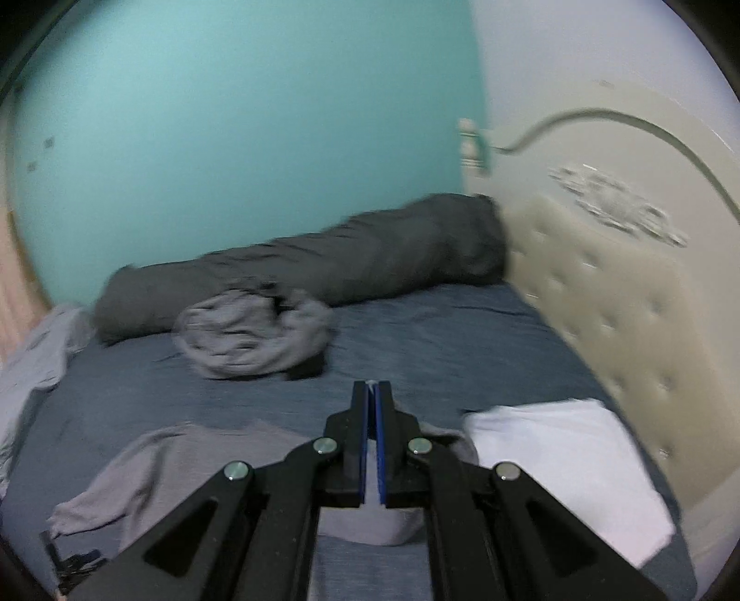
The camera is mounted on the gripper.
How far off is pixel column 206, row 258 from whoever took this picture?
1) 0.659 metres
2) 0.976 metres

2

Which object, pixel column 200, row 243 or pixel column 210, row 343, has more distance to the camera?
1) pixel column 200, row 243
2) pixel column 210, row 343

1

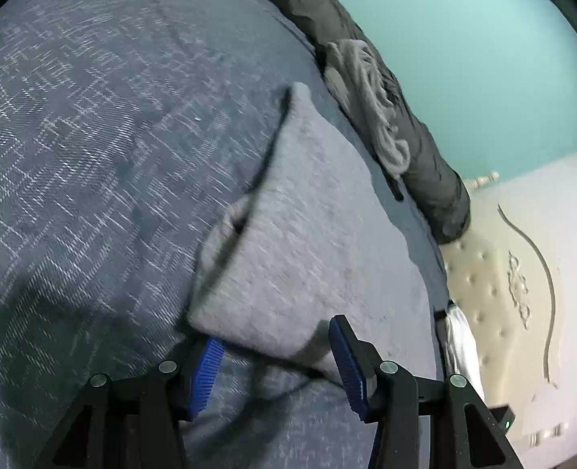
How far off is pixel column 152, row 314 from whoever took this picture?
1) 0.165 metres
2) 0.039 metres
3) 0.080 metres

3

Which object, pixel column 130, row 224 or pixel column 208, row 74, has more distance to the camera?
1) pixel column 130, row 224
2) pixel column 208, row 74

2

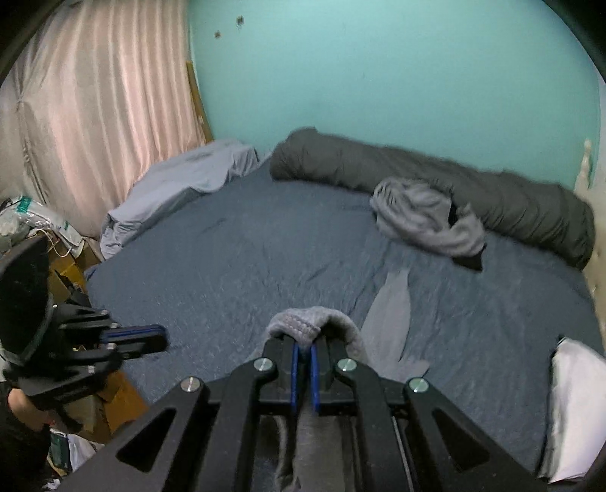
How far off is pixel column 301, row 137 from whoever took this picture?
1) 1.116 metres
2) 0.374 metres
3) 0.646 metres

1

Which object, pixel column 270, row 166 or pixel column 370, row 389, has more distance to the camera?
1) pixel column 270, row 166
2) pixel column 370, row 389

1

